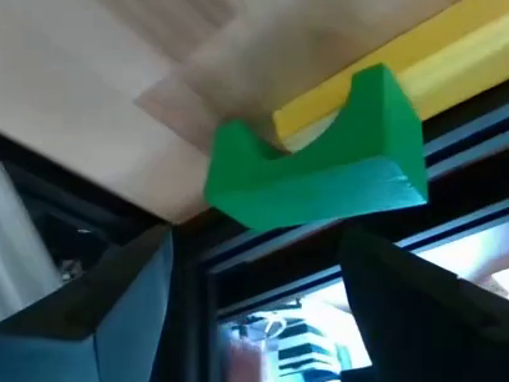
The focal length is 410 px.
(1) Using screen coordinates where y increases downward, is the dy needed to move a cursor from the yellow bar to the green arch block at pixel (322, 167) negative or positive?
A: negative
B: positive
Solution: B
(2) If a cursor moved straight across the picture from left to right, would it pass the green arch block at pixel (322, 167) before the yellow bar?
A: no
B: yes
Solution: B
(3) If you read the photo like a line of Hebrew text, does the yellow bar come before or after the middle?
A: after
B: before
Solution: B
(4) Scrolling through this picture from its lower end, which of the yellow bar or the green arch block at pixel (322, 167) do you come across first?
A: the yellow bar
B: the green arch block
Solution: B
